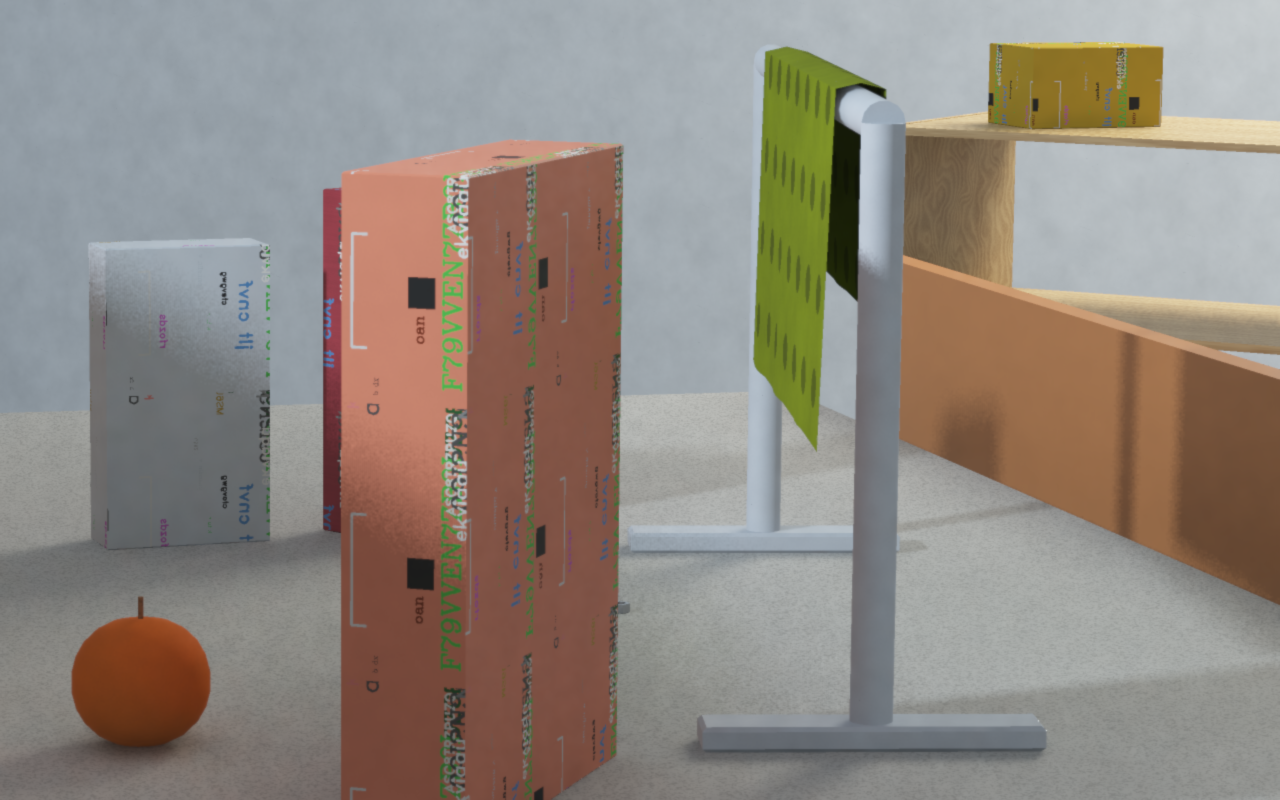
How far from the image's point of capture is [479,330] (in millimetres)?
1572

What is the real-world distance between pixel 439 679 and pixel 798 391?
420 mm

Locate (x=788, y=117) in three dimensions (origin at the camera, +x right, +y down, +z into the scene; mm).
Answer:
(79, -149, 2045)

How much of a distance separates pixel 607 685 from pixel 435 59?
384.6 centimetres

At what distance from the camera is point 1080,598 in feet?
7.101

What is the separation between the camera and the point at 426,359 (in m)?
1.566

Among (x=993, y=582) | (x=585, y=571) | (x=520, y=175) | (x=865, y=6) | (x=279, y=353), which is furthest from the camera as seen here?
(x=279, y=353)

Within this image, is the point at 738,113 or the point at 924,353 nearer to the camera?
the point at 924,353

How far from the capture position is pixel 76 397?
19.414 feet

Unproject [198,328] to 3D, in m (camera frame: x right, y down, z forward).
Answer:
(-0.260, -0.042, 2.277)

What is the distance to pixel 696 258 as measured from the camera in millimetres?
5377

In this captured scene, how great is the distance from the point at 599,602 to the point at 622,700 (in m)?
0.163

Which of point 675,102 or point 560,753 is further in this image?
point 675,102

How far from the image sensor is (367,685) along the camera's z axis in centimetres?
159.3

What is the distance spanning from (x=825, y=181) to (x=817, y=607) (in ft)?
1.117

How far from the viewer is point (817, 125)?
191.1 cm

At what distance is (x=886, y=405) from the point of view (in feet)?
5.804

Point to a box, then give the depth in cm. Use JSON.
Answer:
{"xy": [179, 392], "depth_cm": 227.8}
